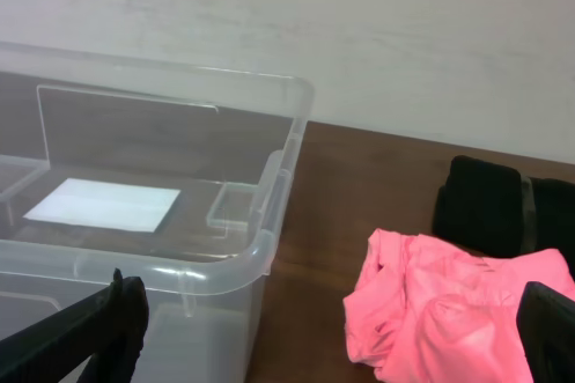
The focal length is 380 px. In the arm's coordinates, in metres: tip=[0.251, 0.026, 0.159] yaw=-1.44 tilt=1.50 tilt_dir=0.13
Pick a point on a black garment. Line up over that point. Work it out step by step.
Black garment: at (478, 215)
Going straight down, the gripper lands: below the picture
Gap right in the picture ≈ 0.157 m
Gap up in the picture ≈ 0.251 m
Picture right, in the arm's axes = (cos(yaw), sin(yaw)) = (cos(-1.44), sin(-1.44)) = (0.130, -0.991)
Picture up, in the arm's axes = (-sin(yaw), cos(yaw)) = (0.991, 0.130)
Move = gap right × picture right + gap up × picture up = 0.157 × (0.130, -0.991) + 0.251 × (0.991, 0.130) = (0.269, -0.123) m
New position = tip + move = (0.251, 0.026) + (0.269, -0.123) = (0.520, -0.097) m
Distance to move = √(0.269² + (-0.123)²) = 0.296 m
Lined up already (within 0.02 m)? 0.296 ≥ 0.02, so no
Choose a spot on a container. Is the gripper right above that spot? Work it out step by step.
Container: at (123, 122)
Going straight down, the gripper lands: below the picture
Gap right in the picture ≈ -0.215 m
Gap up in the picture ≈ 0.300 m
Picture right, in the arm's axes = (cos(yaw), sin(yaw)) = (cos(-1.44), sin(-1.44)) = (0.130, -0.991)
Picture up, in the arm's axes = (-sin(yaw), cos(yaw)) = (0.991, 0.130)
Move = gap right × picture right + gap up × picture up = -0.215 × (0.130, -0.991) + 0.300 × (0.991, 0.130) = (0.269, 0.252) m
New position = tip + move = (0.251, 0.026) + (0.269, 0.252) = (0.520, 0.278) m
Distance to move = √(0.269² + 0.252²) = 0.369 m
Lined up (within 0.02 m)? 0.369 ≥ 0.02, so no
